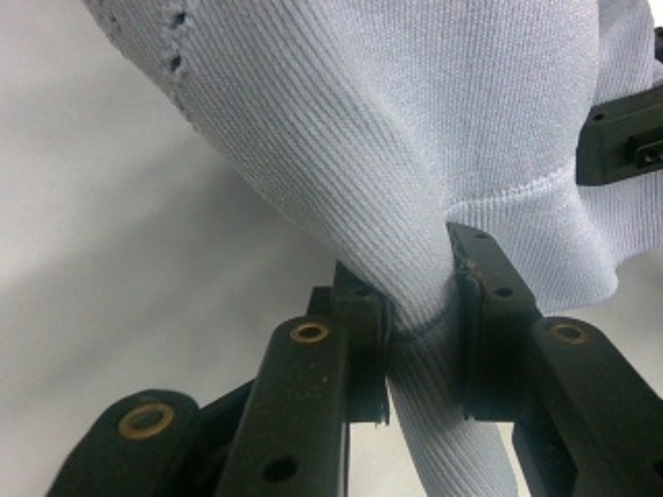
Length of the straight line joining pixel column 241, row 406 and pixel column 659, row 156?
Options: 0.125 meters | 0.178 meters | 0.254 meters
0.125 meters

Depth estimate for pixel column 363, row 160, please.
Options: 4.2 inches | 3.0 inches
3.0 inches

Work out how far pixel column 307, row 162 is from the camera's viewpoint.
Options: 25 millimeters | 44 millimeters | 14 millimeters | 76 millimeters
76 millimeters

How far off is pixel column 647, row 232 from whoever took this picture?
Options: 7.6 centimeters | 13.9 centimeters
13.9 centimeters

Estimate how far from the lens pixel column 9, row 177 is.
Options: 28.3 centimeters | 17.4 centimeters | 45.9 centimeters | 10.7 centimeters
17.4 centimeters

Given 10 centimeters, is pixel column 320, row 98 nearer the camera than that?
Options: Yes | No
Yes

